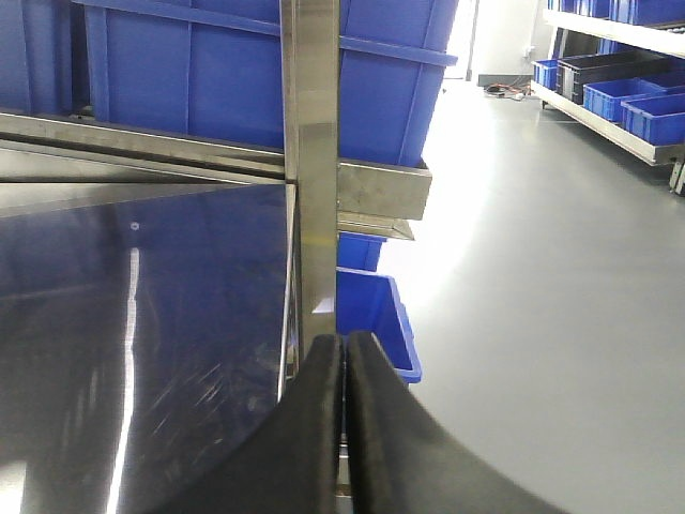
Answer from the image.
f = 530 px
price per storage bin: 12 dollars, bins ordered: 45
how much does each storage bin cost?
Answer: 12 dollars
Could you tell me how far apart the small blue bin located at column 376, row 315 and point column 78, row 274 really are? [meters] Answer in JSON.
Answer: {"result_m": 0.913}
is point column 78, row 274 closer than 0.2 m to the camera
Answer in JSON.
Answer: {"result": false}
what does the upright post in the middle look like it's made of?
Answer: it looks like it's made of metal.
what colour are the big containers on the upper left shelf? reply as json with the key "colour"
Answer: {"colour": "blue"}
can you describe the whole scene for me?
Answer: it looks like a storage or warehouse area with metal shelving and a smooth, shiny floor. there are containers on the racks to the left and right, and more sitting low down behind the upright post. a dark tapered shape pokes in from the bottom edge, probably part of the gripper.
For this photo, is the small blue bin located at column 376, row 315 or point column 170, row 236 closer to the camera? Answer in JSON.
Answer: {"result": "point column 170, row 236"}
